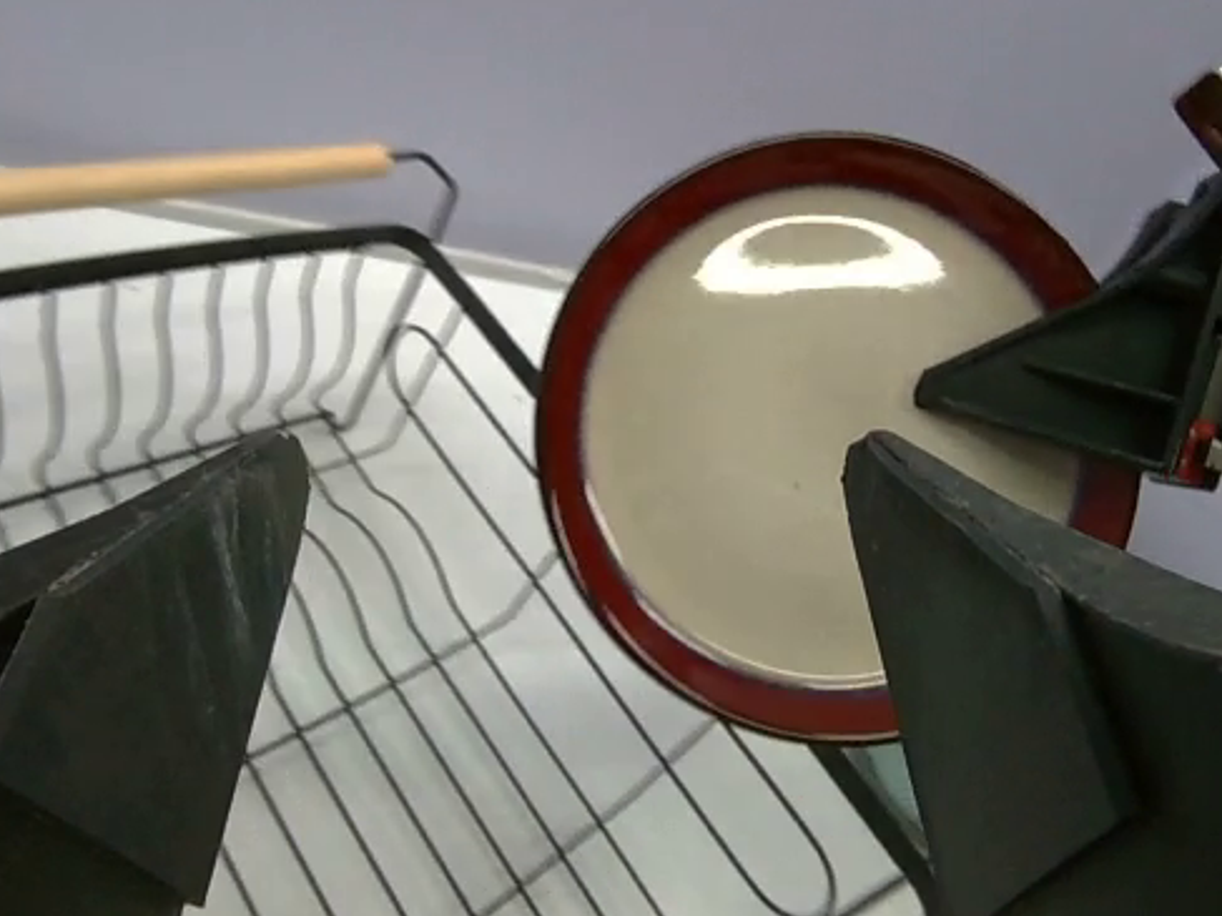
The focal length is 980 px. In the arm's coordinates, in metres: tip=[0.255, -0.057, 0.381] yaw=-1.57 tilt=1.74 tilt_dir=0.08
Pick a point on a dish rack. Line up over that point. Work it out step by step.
Dish rack: pixel (465, 761)
Going straight down, the gripper lands: below the image
Gap right in the image ≈ 0.088 m
Gap up in the image ≈ 0.138 m
Image right, in the arm's axes = (cos(yaw), sin(yaw)) = (cos(-1.57), sin(-1.57)) = (0.001, -1.000)
Image up, in the arm's axes = (-sin(yaw), cos(yaw)) = (1.000, 0.001)
Move = gap right × image right + gap up × image up = 0.088 × (0.001, -1.000) + 0.138 × (1.000, 0.001) = (0.138, -0.088) m
New position = tip + move = (0.255, -0.057) + (0.138, -0.088) = (0.393, -0.145) m
Length of the move = √(0.138² + (-0.088)²) = 0.164 m
Lined up before the move (within 0.02 m)? 0.164 ≥ 0.02, so no
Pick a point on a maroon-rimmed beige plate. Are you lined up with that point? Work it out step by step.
Maroon-rimmed beige plate: pixel (754, 322)
Going straight down, the gripper lands: below the image
Gap right in the image ≈ 0.089 m
Gap up in the image ≈ 0.153 m
Image right, in the arm's axes = (cos(yaw), sin(yaw)) = (cos(-1.57), sin(-1.57)) = (0.001, -1.000)
Image up, in the arm's axes = (-sin(yaw), cos(yaw)) = (1.000, 0.001)
Move = gap right × image right + gap up × image up = 0.089 × (0.001, -1.000) + 0.153 × (1.000, 0.001) = (0.153, -0.089) m
New position = tip + move = (0.255, -0.057) + (0.153, -0.089) = (0.408, -0.146) m
Length of the move = √(0.153² + (-0.089)²) = 0.177 m
Lined up (within 0.02 m)? 0.177 ≥ 0.02, so no
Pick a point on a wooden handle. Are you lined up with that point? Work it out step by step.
Wooden handle: pixel (51, 189)
Going straight down, the gripper lands: below the image
Gap right in the image ≈ -0.161 m
Gap up in the image ≈ 0.232 m
Image right, in the arm's axes = (cos(yaw), sin(yaw)) = (cos(-1.57), sin(-1.57)) = (0.001, -1.000)
Image up, in the arm's axes = (-sin(yaw), cos(yaw)) = (1.000, 0.001)
Move = gap right × image right + gap up × image up = -0.161 × (0.001, -1.000) + 0.232 × (1.000, 0.001) = (0.232, 0.161) m
New position = tip + move = (0.255, -0.057) + (0.232, 0.161) = (0.487, 0.104) m
Length of the move = √(0.232² + 0.161²) = 0.282 m
Lined up (within 0.02 m)? 0.282 ≥ 0.02, so no
